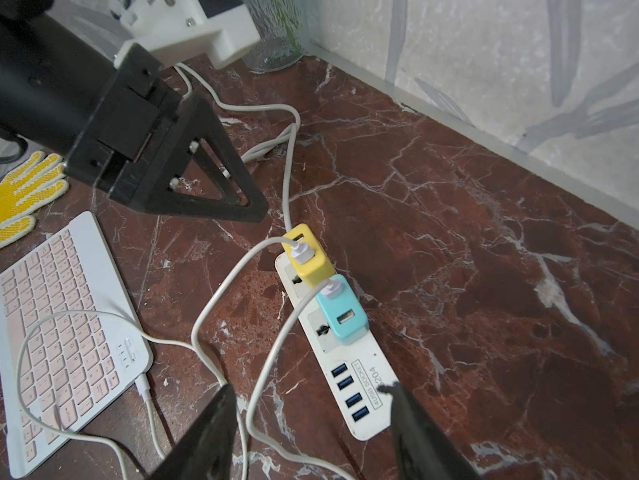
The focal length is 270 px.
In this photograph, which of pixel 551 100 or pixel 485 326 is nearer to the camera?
pixel 485 326

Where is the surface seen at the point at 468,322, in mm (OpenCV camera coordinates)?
(132, 68, 243)

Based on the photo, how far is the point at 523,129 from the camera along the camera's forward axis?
31.8 cm

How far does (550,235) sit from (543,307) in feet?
0.226

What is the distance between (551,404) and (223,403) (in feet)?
0.833

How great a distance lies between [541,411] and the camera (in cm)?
21.0

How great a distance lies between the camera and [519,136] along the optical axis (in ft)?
1.063

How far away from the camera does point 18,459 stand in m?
0.244

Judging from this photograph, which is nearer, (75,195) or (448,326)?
(448,326)

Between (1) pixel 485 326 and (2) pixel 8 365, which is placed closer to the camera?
(1) pixel 485 326

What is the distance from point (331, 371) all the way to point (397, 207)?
0.176m

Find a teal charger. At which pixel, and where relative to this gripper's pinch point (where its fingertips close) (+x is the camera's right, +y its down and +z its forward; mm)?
(342, 311), offset (17, -5, 91)

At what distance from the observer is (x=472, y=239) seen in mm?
275

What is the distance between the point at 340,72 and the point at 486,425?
43.9 centimetres

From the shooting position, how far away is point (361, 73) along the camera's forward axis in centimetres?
41.8

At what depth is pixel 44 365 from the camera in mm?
279

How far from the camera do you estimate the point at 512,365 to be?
0.225m

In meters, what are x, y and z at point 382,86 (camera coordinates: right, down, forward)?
(0.090, -0.209, 0.398)

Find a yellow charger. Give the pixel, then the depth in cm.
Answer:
(310, 258), 20.4 cm
